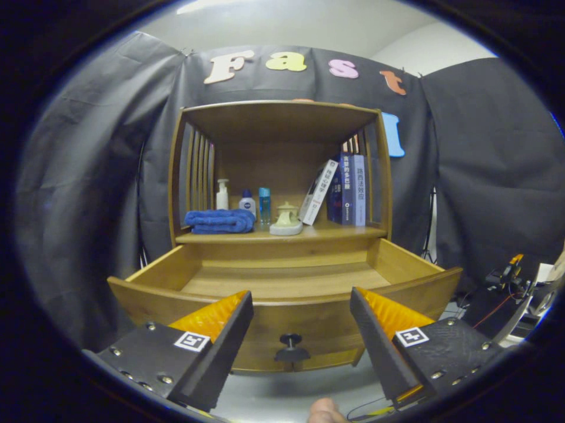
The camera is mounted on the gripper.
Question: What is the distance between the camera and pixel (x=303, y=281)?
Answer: Around 43.6 cm.

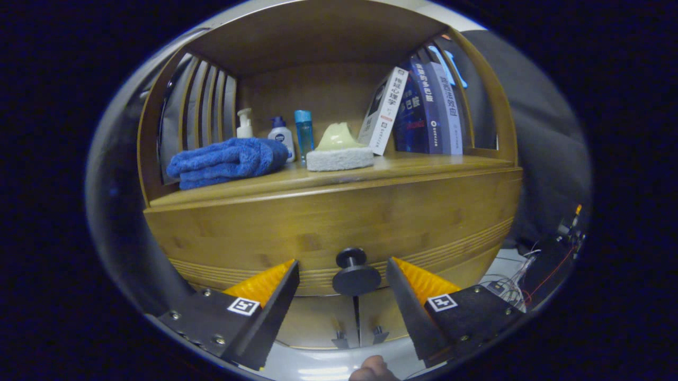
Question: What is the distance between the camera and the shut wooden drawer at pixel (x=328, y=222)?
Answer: Around 14.4 cm.

